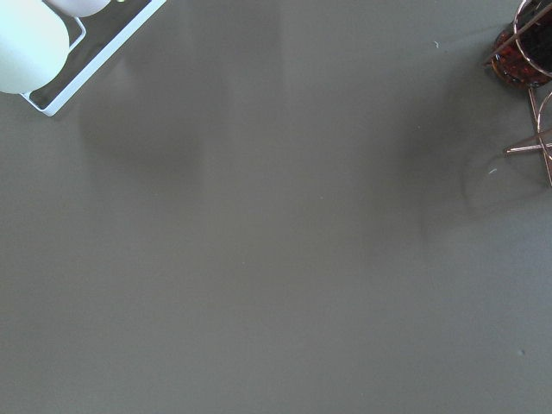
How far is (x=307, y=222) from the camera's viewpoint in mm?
373

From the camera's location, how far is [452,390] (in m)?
0.357

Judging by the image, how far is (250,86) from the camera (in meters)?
0.388

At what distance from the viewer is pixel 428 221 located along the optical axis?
375 mm

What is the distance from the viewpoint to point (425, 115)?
1.272ft

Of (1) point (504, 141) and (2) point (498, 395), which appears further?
(1) point (504, 141)

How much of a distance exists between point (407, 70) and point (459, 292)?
218 mm

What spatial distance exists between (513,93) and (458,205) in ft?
0.415

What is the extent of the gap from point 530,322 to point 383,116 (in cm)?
23.3

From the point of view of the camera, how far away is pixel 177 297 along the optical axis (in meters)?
0.362

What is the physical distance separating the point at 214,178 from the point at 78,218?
0.424 ft

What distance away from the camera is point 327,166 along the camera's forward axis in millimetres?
380

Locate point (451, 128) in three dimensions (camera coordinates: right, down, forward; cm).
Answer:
(16.9, -7.7, 38.7)

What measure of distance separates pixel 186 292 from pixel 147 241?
60mm

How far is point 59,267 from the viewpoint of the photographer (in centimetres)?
36.3

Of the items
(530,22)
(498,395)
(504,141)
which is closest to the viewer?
(530,22)

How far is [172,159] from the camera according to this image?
1.239 ft

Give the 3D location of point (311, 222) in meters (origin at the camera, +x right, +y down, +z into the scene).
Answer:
(0.033, 0.013, 0.373)

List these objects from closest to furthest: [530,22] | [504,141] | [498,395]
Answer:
[530,22] → [498,395] → [504,141]

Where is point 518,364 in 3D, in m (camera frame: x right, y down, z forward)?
(0.219, 0.140, 0.360)

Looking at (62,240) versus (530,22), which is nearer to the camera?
(530,22)

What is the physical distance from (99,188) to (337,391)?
0.931 ft

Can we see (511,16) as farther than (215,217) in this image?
Yes
